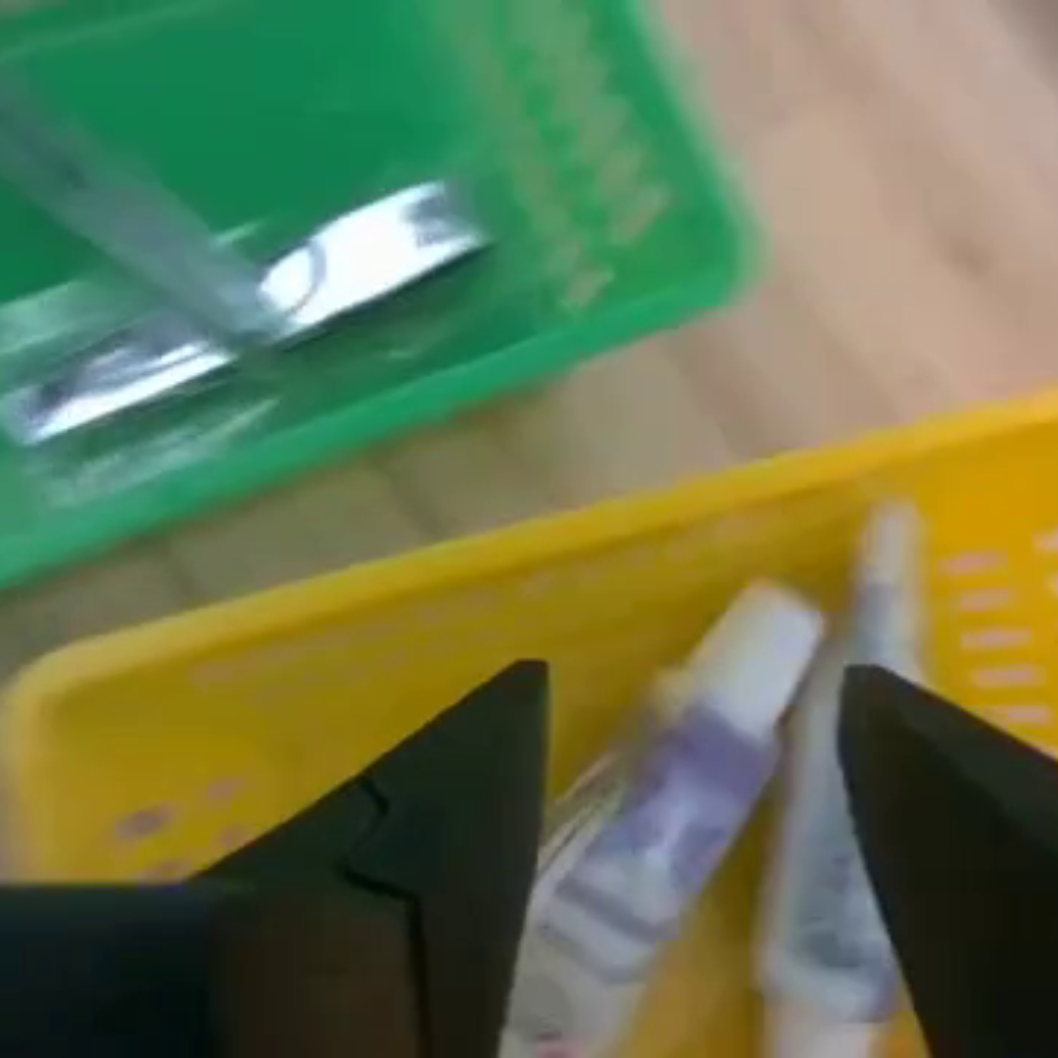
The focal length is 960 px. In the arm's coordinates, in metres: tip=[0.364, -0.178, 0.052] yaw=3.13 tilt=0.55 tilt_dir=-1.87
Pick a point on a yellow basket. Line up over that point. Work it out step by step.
Yellow basket: at (571, 559)
Spot straight below the gripper: (645, 694)
Offset right in the picture ≈ -0.016 m
Offset up in the picture ≈ 0.016 m
Picture right, in the arm's axes = (cos(yaw), sin(yaw)) = (cos(3.13), sin(3.13)) = (-1.000, 0.012)
Picture up, in the arm's axes = (-sin(yaw), cos(yaw)) = (-0.012, -1.000)
Move = offset right × picture right + offset up × picture up = -0.016 × (-1.000, 0.012) + 0.016 × (-0.012, -1.000) = (0.016, -0.016) m
Target = tip + move = (0.364, -0.178) + (0.016, -0.016) = (0.380, -0.194) m
Distance to move = √(0.016² + (-0.016)²) = 0.023 m
Lined up already (within 0.02 m)? 0.023 ≥ 0.02, so no
